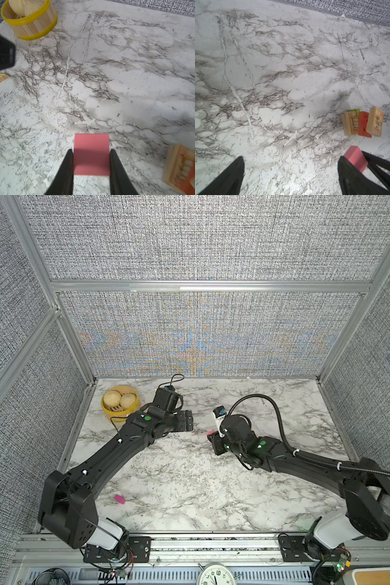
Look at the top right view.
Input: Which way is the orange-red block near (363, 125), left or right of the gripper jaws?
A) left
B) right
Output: B)
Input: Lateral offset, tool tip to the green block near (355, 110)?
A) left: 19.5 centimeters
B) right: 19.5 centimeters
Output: B)
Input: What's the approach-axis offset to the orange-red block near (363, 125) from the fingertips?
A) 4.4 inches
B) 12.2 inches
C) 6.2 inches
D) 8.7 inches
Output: C)
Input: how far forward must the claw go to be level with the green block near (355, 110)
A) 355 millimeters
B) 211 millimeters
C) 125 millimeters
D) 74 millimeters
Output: B)
